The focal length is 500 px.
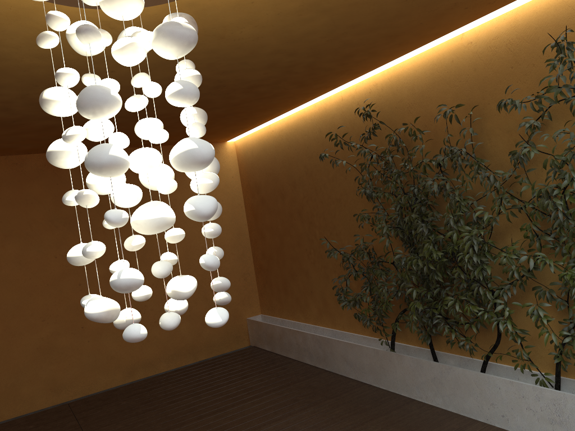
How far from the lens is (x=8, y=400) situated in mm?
5667

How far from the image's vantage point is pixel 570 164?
3046 mm

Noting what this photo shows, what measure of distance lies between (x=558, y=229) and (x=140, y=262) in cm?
499

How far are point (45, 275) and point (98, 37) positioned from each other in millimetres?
5076

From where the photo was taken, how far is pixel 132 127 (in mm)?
5369

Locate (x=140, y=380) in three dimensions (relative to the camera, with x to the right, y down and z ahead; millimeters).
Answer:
(-1890, 2114, 6387)

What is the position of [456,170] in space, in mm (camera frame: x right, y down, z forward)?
(1371, -367, 4047)

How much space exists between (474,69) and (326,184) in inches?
86.1

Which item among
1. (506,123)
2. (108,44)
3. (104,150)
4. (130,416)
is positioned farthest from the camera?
(130,416)

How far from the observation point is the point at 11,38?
8.81 ft

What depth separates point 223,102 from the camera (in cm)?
487

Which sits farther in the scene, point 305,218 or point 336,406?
point 305,218

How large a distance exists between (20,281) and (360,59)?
458 cm

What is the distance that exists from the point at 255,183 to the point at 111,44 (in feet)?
13.5

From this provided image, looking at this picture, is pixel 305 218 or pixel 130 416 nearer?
pixel 130 416

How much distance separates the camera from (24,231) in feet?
19.3

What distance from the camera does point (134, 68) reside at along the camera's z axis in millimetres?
3481

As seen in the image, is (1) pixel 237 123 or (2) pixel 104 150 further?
(1) pixel 237 123

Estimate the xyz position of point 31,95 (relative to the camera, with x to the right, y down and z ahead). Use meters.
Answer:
(-1.92, -0.90, 3.73)

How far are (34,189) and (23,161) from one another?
0.36 m

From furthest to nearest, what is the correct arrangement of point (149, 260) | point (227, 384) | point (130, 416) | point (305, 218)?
point (149, 260) > point (305, 218) > point (227, 384) > point (130, 416)

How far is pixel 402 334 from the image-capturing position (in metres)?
4.86

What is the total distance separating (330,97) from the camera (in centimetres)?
531
